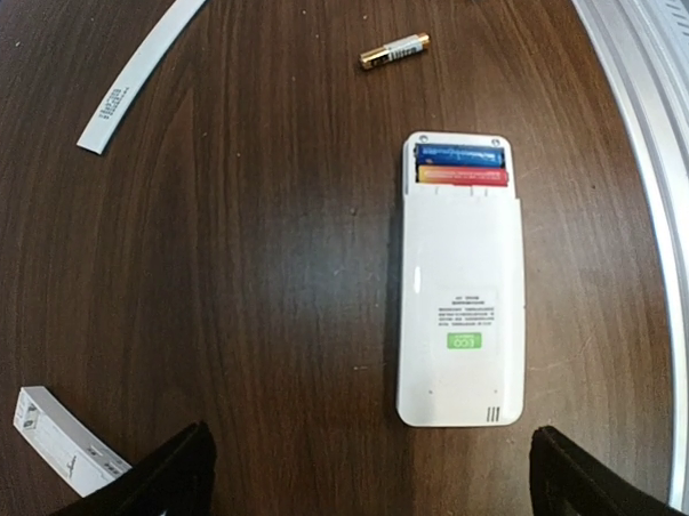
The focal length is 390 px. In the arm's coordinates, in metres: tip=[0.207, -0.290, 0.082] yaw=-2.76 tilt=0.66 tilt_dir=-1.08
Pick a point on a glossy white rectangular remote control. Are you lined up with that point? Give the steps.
Glossy white rectangular remote control: pixel (462, 311)
Where the gripper would land if lowered vertically: (386, 407)
Gap right in the picture ~ 0.032 m
Gap up in the picture ~ 0.043 m
Picture right, in the arm's axes = (cos(yaw), sin(yaw)) = (cos(-2.76), sin(-2.76)) = (-0.928, -0.372)
Picture up, in the arm's axes = (-sin(yaw), cos(yaw)) = (0.372, -0.928)
Move = gap right * picture right + gap up * picture up = 0.032 * (-0.928, -0.372) + 0.043 * (0.372, -0.928) = (-0.014, -0.052) m
Target = tip + move = (0.207, -0.290) + (-0.014, -0.052) = (0.193, -0.342) m
Length of the move = sqrt((-0.014)**2 + (-0.052)**2) = 0.054 m
Lined up (within 0.02 m)? 0.054 >= 0.02, so no
